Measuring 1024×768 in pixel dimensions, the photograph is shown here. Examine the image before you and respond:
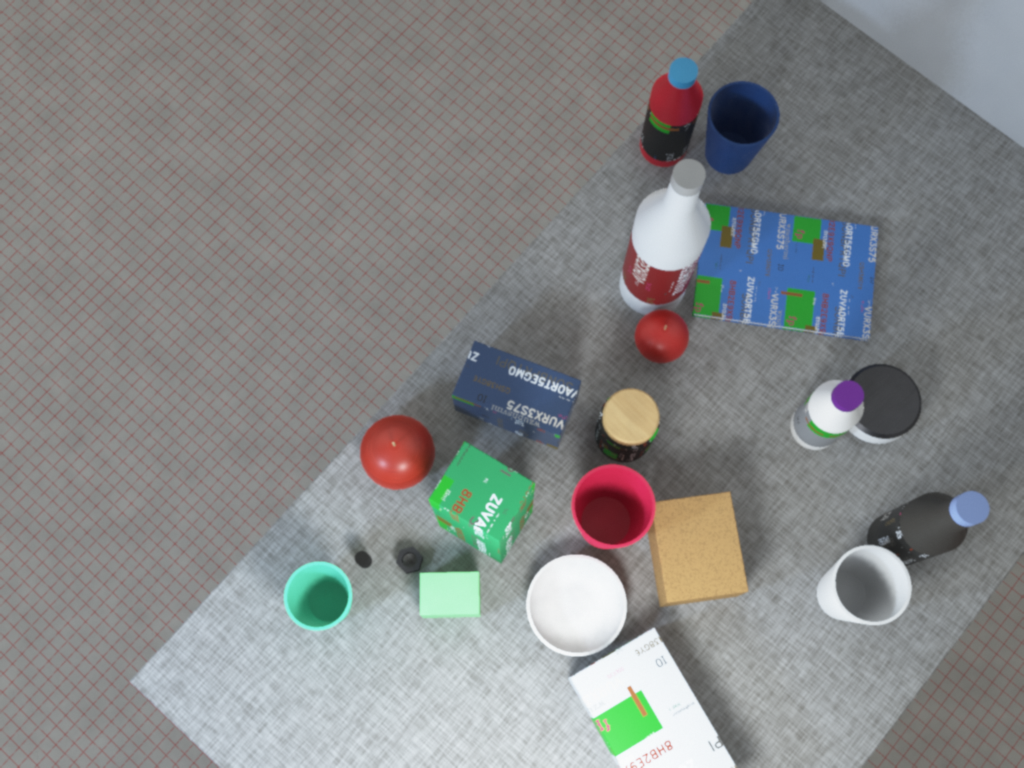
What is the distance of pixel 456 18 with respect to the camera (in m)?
2.36

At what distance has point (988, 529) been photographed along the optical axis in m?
1.31

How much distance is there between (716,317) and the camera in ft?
4.49

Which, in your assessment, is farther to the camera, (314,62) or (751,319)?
(314,62)

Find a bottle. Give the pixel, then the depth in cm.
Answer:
(928, 525), 114.6 cm

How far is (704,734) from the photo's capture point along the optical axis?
3.929 feet

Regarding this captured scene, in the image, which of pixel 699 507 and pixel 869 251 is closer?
pixel 699 507

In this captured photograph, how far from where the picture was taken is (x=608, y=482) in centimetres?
126.5

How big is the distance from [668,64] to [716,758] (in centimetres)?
151.9

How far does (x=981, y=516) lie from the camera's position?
1083 mm

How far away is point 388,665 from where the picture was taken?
50.19 inches

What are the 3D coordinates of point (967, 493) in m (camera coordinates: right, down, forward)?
(0.414, 0.099, 1.088)

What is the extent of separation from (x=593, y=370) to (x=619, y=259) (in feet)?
0.45

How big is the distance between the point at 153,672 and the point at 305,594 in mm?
182

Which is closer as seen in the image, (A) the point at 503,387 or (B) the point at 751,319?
(A) the point at 503,387

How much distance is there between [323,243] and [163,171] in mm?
343

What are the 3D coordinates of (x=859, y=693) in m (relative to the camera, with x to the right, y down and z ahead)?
(0.367, 0.327, 1.267)

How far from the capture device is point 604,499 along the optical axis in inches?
51.81
